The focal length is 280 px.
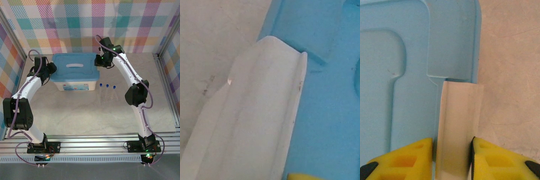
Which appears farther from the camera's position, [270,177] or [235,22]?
[235,22]

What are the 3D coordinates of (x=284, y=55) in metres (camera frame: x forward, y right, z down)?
(0.112, 0.006, -0.014)

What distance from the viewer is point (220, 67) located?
30.0 cm

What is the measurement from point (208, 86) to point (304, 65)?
7.40 inches

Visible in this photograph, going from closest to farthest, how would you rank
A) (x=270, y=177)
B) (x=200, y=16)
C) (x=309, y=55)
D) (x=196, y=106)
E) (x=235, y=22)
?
(x=270, y=177) < (x=309, y=55) < (x=196, y=106) < (x=200, y=16) < (x=235, y=22)

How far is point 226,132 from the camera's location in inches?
3.86

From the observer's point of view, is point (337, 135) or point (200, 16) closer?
point (337, 135)

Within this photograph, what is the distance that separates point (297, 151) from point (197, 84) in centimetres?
19.0

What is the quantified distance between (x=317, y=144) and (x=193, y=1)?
0.25 m

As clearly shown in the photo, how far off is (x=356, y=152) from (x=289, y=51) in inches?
2.19

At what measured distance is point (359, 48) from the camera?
0.15 meters

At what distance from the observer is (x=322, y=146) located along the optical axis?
11.9cm

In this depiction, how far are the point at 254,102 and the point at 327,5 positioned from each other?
6.4 cm

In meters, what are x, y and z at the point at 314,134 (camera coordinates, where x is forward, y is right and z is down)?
(0.118, 0.017, 0.018)

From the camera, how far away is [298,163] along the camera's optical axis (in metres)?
0.11

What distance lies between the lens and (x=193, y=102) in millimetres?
271

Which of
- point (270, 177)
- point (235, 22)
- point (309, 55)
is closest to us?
point (270, 177)

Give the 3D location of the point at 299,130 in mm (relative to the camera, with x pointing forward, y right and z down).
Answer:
(114, 11, 16)

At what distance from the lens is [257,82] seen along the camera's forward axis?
103mm

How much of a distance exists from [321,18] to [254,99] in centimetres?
5.4

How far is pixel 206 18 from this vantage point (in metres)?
0.31

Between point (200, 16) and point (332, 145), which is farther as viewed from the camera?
point (200, 16)

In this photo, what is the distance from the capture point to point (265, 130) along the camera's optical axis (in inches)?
3.83
